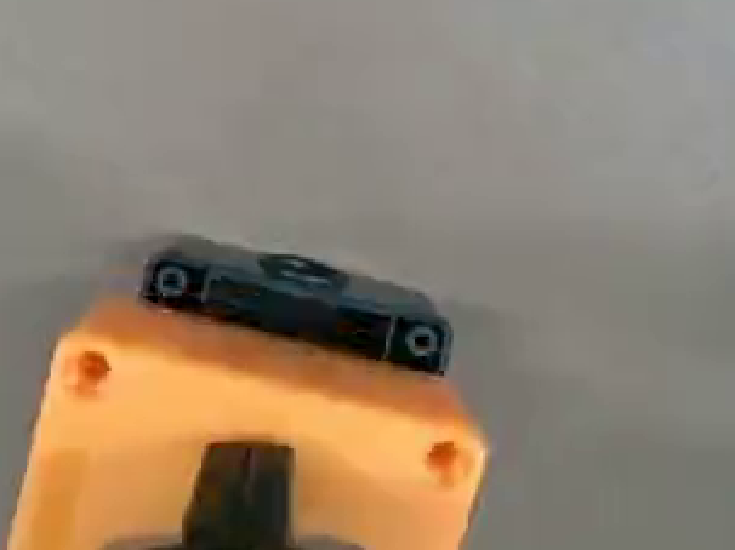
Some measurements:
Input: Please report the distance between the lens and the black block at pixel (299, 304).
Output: 20.7 cm
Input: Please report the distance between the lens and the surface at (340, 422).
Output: 16.8 cm
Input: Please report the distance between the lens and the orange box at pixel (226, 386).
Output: 16.5 cm
